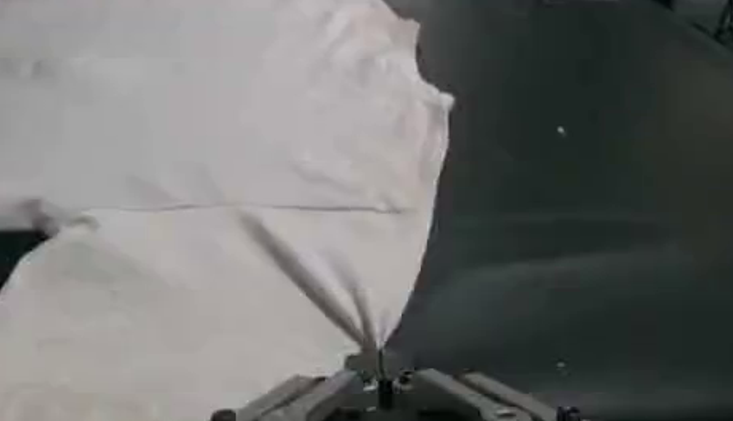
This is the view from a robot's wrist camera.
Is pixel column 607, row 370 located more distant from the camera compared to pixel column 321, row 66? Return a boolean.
false
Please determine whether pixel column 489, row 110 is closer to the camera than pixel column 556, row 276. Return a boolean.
false
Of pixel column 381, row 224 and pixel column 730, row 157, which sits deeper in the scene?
pixel column 730, row 157
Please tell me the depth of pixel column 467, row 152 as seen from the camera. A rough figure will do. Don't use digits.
three hundred fifty-four millimetres
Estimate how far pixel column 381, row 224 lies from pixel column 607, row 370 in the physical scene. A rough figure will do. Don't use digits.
one hundred thirty-two millimetres
